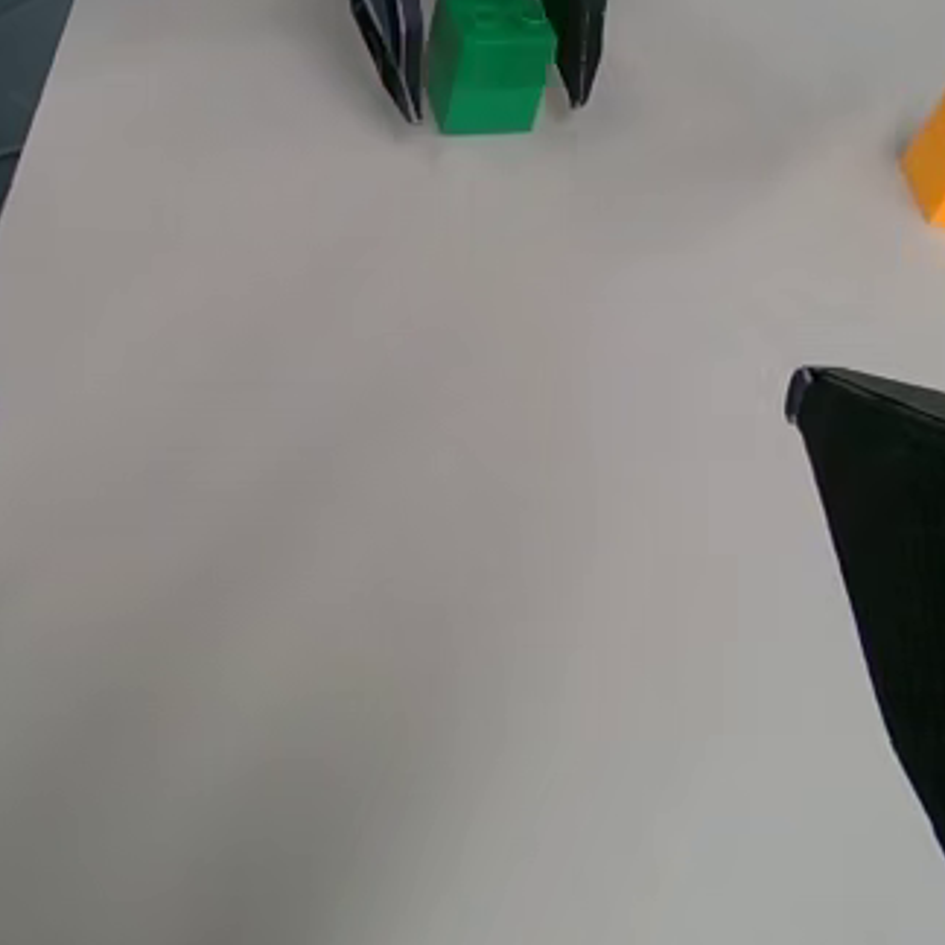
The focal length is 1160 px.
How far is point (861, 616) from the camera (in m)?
0.089
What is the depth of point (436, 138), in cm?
35.8
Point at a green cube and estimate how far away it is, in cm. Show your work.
Location: (494, 42)
Edge pixels: (430, 55), (552, 55)
Apparent size = 552 - 430 = 122 px
Physical size ~ 3.7 cm
Depth = focal length * physical size / apparent size = 1160 * 3.7 / 122 = 35.2 cm
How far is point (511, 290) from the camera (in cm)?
32.2
